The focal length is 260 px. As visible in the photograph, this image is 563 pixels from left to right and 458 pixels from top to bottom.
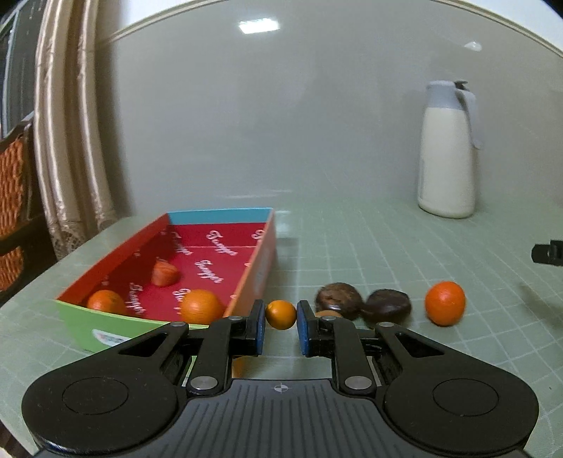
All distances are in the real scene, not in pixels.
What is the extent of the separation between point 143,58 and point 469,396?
0.78 m

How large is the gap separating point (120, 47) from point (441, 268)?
0.87 m

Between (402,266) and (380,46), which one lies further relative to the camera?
(380,46)

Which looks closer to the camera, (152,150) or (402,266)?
(402,266)

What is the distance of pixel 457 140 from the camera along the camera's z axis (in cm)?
35.9

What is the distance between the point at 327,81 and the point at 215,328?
0.54 metres

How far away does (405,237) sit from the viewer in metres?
0.36

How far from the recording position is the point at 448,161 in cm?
38.4

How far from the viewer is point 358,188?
55.2 centimetres

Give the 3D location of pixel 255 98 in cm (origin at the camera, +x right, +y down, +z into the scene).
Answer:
(-5.3, -31.0, 50.2)

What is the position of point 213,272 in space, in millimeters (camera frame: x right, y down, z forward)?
(-82, 35, 312)

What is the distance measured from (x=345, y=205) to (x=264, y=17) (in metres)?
0.47

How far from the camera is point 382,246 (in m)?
0.35

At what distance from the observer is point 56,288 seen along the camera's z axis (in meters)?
0.28

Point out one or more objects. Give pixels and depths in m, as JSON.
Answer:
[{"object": "plain grey wall", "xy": [317, 123], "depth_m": 0.510}]

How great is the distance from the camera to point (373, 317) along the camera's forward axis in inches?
7.57

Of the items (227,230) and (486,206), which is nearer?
(227,230)

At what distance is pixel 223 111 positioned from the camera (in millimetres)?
522
